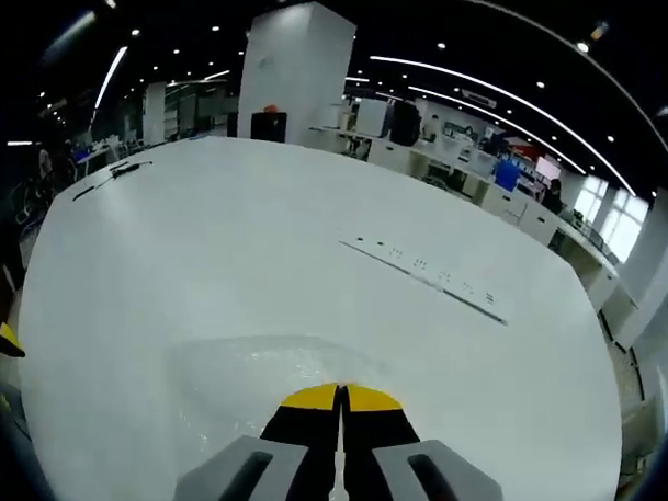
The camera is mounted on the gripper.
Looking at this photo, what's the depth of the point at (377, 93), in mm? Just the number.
4231
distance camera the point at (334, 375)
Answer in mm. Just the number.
188
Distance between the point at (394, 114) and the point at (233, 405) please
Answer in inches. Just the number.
88.6
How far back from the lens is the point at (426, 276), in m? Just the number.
0.331
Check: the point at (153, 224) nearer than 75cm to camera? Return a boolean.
true
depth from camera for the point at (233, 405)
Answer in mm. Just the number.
148
